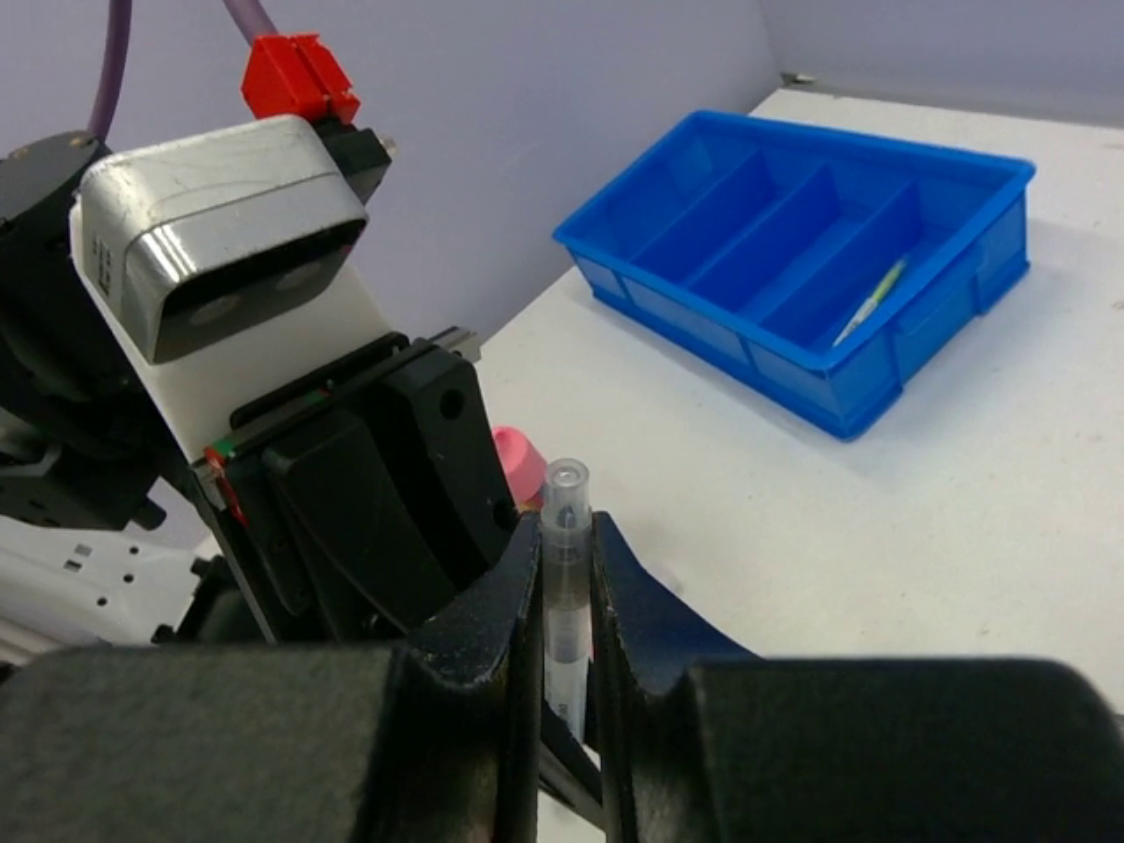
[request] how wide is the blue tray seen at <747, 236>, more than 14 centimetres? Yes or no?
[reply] Yes
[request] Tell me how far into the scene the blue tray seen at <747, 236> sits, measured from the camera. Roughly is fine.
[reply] The camera is 0.55 metres from the blue tray seen at <747, 236>.
